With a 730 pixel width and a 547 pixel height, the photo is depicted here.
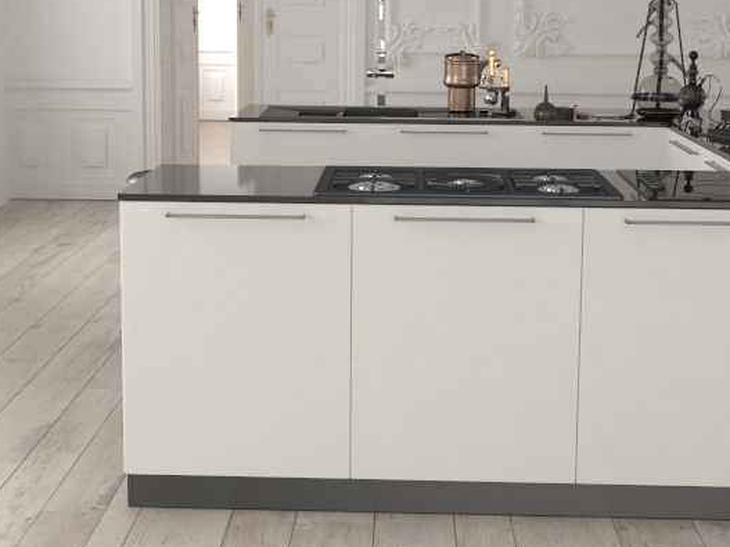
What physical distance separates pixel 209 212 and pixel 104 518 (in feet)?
2.91

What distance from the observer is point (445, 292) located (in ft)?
10.9

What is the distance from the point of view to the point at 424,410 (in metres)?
3.40

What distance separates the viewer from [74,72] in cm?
819

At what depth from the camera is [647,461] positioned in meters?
3.41

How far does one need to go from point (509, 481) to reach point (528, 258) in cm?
62

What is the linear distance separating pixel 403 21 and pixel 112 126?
210 cm

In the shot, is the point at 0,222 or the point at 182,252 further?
the point at 0,222

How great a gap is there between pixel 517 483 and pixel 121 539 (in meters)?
1.07

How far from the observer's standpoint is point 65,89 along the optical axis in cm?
819

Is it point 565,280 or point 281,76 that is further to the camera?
point 281,76

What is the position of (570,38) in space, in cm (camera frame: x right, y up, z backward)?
(136, 156, -801)

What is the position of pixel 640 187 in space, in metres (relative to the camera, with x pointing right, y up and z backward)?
(0.77, 0.24, -3.43)

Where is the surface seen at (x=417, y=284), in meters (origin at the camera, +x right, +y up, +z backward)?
(0.14, -0.03, -3.32)

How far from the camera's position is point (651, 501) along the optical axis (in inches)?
136

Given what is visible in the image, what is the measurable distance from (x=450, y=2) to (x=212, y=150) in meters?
3.64

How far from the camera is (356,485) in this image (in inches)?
137

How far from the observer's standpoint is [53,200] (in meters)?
8.37

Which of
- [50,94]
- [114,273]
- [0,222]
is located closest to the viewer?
[114,273]

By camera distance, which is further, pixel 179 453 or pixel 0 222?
pixel 0 222

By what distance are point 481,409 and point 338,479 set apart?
44cm

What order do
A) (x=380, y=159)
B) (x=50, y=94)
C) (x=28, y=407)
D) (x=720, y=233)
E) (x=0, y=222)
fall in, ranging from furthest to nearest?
(x=50, y=94) > (x=0, y=222) > (x=380, y=159) > (x=28, y=407) > (x=720, y=233)

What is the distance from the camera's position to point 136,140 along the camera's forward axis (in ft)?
27.0
